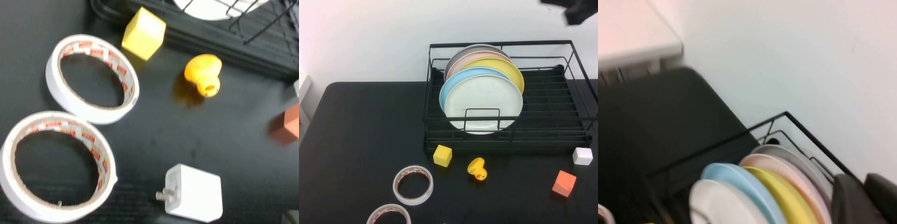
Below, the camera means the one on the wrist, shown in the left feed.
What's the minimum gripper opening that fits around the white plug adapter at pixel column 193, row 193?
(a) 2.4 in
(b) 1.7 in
(a) 2.4 in
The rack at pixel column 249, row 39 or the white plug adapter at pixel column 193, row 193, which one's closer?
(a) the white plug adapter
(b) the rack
(a) the white plug adapter
